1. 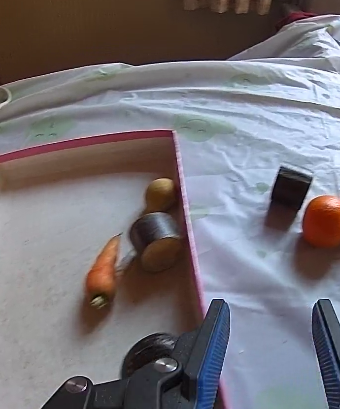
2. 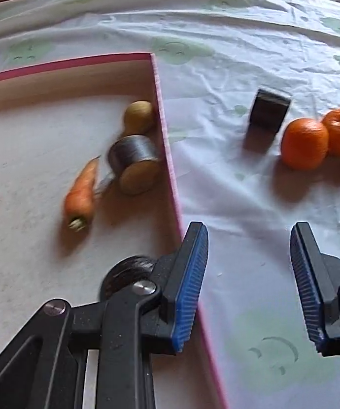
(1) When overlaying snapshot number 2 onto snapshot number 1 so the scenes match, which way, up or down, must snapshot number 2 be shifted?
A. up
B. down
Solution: B
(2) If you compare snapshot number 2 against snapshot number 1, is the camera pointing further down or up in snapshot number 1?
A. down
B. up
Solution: B
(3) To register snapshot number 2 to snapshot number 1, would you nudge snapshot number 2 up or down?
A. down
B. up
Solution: A
